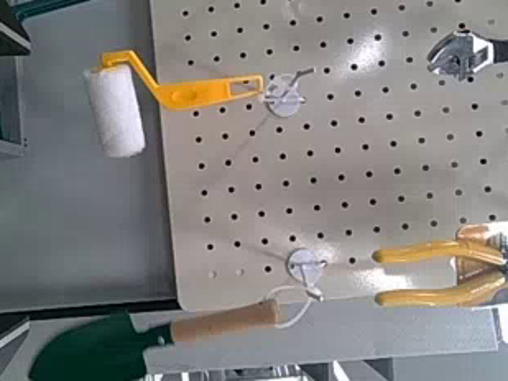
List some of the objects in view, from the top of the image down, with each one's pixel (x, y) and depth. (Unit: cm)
1. yellow paint roller: [110, 91]; 30.3 cm
2. pegboard hook: [281, 96]; 37.1 cm

